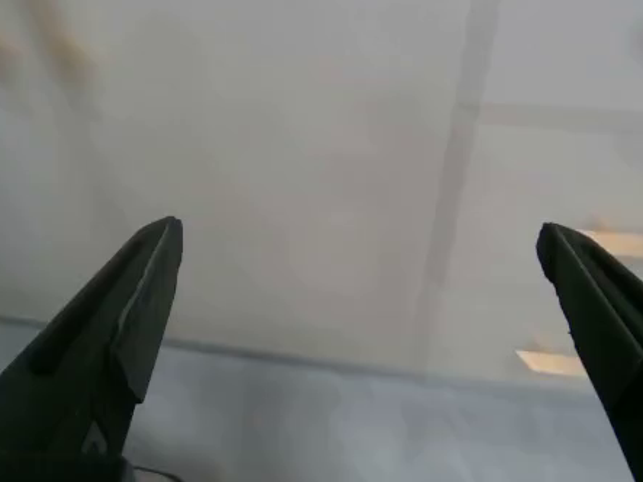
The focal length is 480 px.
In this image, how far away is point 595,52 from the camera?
37.4 cm

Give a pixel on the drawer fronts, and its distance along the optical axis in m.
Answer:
(621, 158), 0.446 m

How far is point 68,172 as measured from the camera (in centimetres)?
55.2

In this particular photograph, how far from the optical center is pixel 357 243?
0.58 m

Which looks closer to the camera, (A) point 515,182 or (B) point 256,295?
(A) point 515,182

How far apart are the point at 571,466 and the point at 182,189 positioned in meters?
0.67

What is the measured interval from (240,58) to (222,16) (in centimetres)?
3.7

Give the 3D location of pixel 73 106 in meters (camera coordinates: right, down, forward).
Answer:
(-0.249, -0.135, 0.480)

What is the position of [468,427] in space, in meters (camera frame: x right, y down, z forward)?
(0.224, 0.286, 0.722)

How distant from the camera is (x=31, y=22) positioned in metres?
0.41

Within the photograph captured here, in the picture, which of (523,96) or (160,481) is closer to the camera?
(523,96)

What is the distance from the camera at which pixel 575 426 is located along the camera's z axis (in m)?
0.73

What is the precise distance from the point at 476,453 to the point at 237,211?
50.1 cm

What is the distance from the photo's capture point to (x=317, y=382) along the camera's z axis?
30.63 inches

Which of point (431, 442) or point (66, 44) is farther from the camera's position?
point (431, 442)

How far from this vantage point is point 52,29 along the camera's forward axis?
417 mm

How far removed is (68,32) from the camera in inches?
16.38

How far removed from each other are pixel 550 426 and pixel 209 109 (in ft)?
2.21
